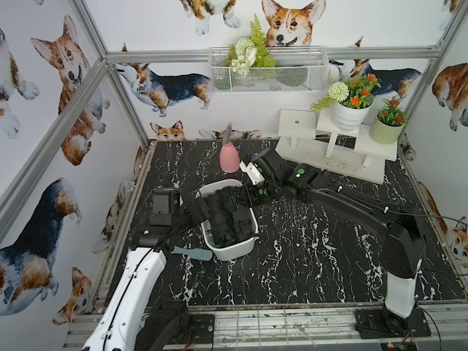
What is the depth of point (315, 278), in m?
0.846
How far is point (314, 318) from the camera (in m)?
0.775
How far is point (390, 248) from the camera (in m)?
0.484
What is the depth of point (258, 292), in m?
0.825
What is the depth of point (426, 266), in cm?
87.4
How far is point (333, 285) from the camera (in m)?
0.835
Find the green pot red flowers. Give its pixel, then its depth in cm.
(387, 126), 94.2 cm
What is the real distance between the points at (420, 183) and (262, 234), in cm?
71.5
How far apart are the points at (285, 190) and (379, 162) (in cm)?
70.3
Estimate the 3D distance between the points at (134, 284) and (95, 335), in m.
0.085
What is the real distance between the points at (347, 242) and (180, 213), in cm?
58.3
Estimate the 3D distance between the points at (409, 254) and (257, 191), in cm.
37.5
